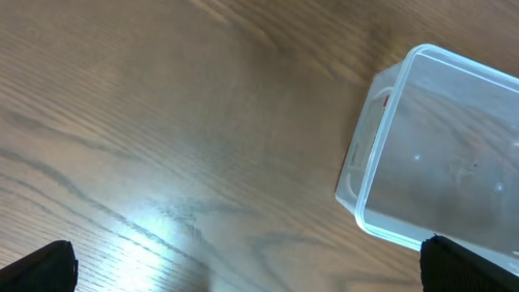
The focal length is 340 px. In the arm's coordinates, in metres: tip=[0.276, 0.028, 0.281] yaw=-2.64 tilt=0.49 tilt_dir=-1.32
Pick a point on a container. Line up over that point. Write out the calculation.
Container: at (465, 170)
Spot straight below the gripper: (223, 170)
Error right in the picture: about 0.303 m
Error up in the picture: about 0.001 m
Picture right, in the arm's axes = (cos(yaw), sin(yaw)) = (cos(-2.64), sin(-2.64)) = (-0.877, -0.481)
Picture up, in the arm's axes = (-sin(yaw), cos(yaw)) = (0.481, -0.877)
Move = error right * picture right + error up * picture up = 0.303 * (-0.877, -0.481) + 0.001 * (0.481, -0.877) = (-0.265, -0.147) m
Target = tip + move = (0.276, 0.028) + (-0.265, -0.147) = (0.011, -0.119) m
Length of the move = sqrt((-0.265)^2 + (-0.147)^2) = 0.303 m
Lined up already (within 0.02 m)? 0.303 >= 0.02, so no
